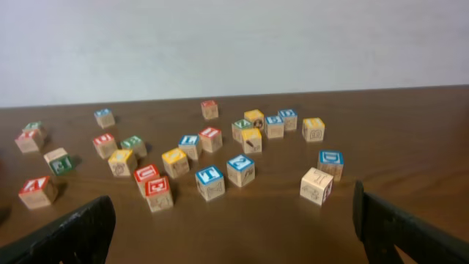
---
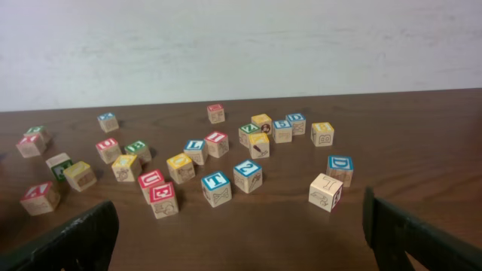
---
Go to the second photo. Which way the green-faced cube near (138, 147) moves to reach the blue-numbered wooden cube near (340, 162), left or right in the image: right.
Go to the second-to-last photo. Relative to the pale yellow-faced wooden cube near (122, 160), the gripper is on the right.
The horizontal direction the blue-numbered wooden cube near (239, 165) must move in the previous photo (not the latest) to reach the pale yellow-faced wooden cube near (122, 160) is left.
